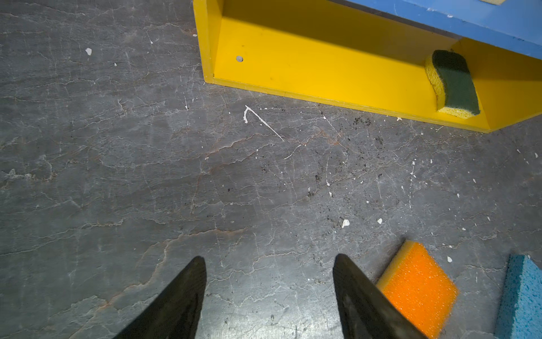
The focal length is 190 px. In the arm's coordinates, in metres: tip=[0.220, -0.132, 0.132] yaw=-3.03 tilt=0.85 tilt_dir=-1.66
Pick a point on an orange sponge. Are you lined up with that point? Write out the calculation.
Orange sponge: pixel (415, 284)
Where the gripper would land if it went straight down: (244, 252)
Gap right in the picture ≈ 0.194 m
Gap up in the picture ≈ -0.035 m
Picture right, in the arm's axes = (cos(yaw), sin(yaw)) = (cos(-3.03), sin(-3.03)) = (-0.994, -0.111)
Picture up, in the arm's axes = (-sin(yaw), cos(yaw)) = (0.111, -0.994)
Move = gap right × picture right + gap up × picture up = 0.194 × (-0.994, -0.111) + (-0.035) × (0.111, -0.994) = (-0.197, 0.013) m
Target = tip + move = (0.220, -0.132) + (-0.197, 0.013) = (0.023, -0.119) m
Length of the move = √((-0.197)² + 0.013²) = 0.197 m
Lined up (within 0.02 m)? 0.197 ≥ 0.02, so no
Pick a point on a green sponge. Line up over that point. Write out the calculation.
Green sponge: pixel (447, 69)
Where the gripper would land if it went straight down: (244, 252)
Gap right in the picture ≈ 0.333 m
Gap up in the picture ≈ 0.263 m
Picture right, in the arm's axes = (cos(yaw), sin(yaw)) = (cos(-3.03), sin(-3.03)) = (-0.994, -0.111)
Picture up, in the arm's axes = (-sin(yaw), cos(yaw)) = (0.111, -0.994)
Move = gap right × picture right + gap up × picture up = 0.333 × (-0.994, -0.111) + 0.263 × (0.111, -0.994) = (-0.302, -0.298) m
Target = tip + move = (0.220, -0.132) + (-0.302, -0.298) = (-0.082, -0.430) m
Length of the move = √((-0.302)² + (-0.298)²) = 0.424 m
Lined up to begin with (within 0.02 m)? 0.424 ≥ 0.02, so no
